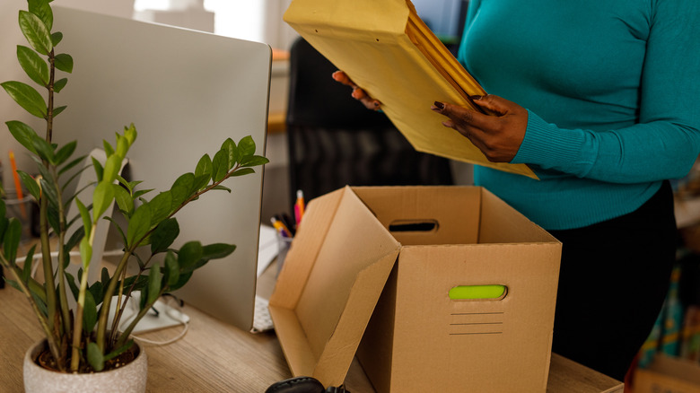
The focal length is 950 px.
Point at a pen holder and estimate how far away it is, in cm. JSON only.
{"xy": [282, 250], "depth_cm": 183.6}
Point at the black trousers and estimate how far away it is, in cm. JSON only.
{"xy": [614, 285], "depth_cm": 168.6}
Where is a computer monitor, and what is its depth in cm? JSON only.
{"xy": [175, 130], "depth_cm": 149.3}
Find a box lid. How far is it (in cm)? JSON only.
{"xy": [330, 285], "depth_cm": 150.4}
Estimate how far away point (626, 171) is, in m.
1.532
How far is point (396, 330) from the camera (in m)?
1.361
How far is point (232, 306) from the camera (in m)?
1.536
